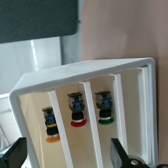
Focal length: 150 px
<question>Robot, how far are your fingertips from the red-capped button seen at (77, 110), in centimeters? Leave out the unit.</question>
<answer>17.6</answer>
